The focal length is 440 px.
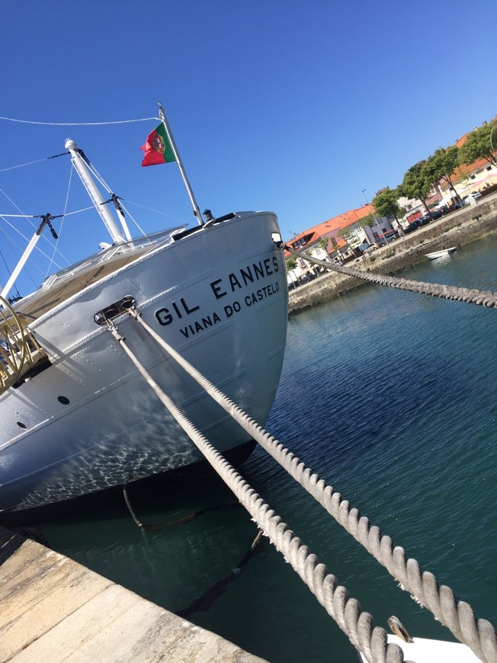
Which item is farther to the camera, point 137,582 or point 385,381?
point 385,381

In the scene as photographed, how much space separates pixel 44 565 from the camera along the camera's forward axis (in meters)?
6.95

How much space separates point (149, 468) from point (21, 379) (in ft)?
10.5

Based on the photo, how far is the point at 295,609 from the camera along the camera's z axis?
551 cm

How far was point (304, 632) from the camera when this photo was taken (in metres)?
5.06

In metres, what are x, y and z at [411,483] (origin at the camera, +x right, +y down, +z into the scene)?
(2.84, 2.65, 7.61)

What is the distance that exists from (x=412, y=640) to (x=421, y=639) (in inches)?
3.1

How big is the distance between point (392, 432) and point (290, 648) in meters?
5.92

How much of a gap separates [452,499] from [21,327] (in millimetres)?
7688

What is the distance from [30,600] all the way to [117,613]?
7.04ft

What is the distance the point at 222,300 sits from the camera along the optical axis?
841 centimetres

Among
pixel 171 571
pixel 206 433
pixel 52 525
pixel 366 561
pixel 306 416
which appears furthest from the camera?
pixel 306 416

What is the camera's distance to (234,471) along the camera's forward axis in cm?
323

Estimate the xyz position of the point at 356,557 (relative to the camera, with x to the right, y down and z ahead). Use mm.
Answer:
(1518, 3181, 6137)

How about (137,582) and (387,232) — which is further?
(387,232)

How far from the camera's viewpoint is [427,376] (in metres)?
12.6

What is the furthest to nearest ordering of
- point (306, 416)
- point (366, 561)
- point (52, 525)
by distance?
point (306, 416) > point (52, 525) > point (366, 561)

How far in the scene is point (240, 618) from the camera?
5656 millimetres

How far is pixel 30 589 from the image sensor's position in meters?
6.26

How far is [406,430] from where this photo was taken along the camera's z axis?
9719 millimetres

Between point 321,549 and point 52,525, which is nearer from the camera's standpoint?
point 321,549

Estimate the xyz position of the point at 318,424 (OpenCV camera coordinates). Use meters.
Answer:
(2.01, 2.69, 12.56)

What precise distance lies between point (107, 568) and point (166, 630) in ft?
17.4
